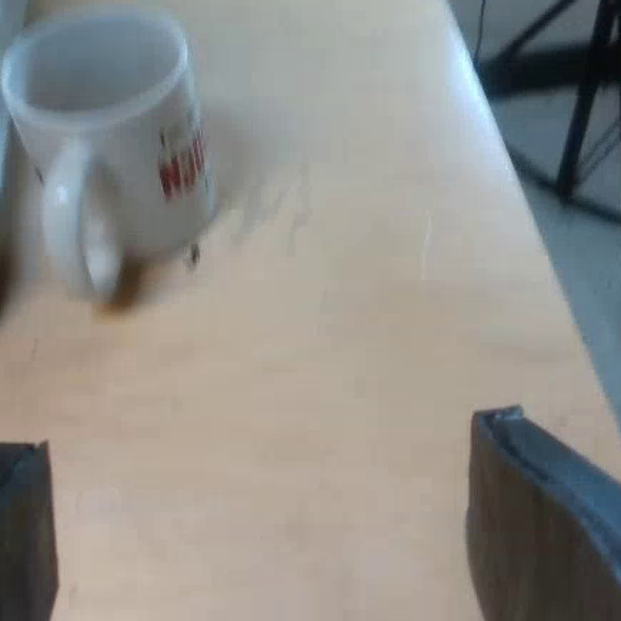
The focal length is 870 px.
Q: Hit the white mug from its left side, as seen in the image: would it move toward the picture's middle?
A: Yes
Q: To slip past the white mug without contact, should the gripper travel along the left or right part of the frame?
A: Right
